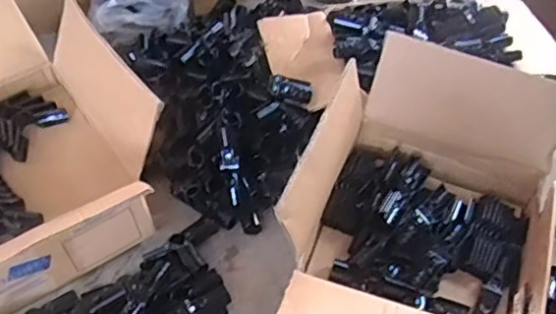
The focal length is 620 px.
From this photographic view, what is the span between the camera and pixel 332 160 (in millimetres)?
883

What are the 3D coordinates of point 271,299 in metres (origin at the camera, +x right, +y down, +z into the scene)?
(-0.009, 0.217, 0.947)

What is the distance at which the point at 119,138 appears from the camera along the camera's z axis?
91.6 cm

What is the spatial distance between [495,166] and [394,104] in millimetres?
192

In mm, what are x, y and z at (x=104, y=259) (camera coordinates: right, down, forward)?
(-267, 159, 988)

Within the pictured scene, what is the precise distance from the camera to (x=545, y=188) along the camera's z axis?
37.11 inches

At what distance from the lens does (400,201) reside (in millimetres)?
942

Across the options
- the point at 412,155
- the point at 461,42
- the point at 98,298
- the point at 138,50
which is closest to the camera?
the point at 98,298

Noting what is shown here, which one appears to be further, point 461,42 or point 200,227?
point 461,42

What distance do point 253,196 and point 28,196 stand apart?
1.091ft

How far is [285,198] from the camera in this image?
2.498ft

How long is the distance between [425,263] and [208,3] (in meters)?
0.804

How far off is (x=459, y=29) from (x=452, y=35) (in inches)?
0.87

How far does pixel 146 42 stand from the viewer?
49.27 inches

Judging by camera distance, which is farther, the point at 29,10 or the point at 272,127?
the point at 29,10

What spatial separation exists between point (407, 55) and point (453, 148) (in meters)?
0.173

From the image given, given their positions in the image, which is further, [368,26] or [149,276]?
[368,26]

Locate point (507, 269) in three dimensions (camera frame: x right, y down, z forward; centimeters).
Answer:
(34.3, 16.7, 90.7)

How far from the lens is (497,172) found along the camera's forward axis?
99.1cm

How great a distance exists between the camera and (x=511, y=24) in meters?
1.209

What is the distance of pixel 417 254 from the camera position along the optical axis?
92.1 cm

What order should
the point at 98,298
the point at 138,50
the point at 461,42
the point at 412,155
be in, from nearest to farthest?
1. the point at 98,298
2. the point at 412,155
3. the point at 461,42
4. the point at 138,50

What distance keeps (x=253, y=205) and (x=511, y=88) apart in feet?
1.456
